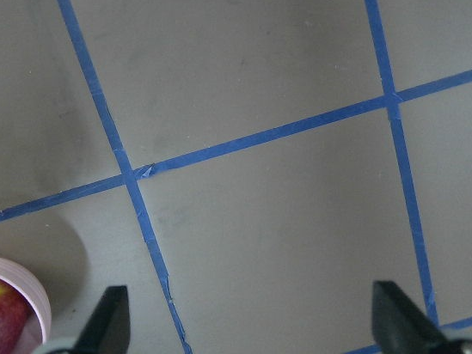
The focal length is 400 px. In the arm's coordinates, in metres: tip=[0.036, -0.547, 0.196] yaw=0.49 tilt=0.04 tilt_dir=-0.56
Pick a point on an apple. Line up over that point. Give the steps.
Apple: at (2, 310)
Spot straight below the gripper: (229, 184)
Error right in the picture ≈ -0.184 m
Error up in the picture ≈ -0.089 m
Picture right, in the arm's axes = (cos(yaw), sin(yaw)) = (cos(0.49), sin(0.49)) = (0.882, 0.471)
Picture up, in the arm's axes = (-sin(yaw), cos(yaw)) = (-0.471, 0.882)
Move = error right × picture right + error up × picture up = -0.184 × (0.882, 0.471) + (-0.089) × (-0.471, 0.882) = (-0.120, -0.165) m
Target = tip + move = (0.036, -0.547) + (-0.120, -0.165) = (-0.084, -0.712) m
Length of the move = √((-0.120)² + (-0.165)²) = 0.204 m
Lined up to begin with (within 0.02 m)? 0.204 ≥ 0.02, so no
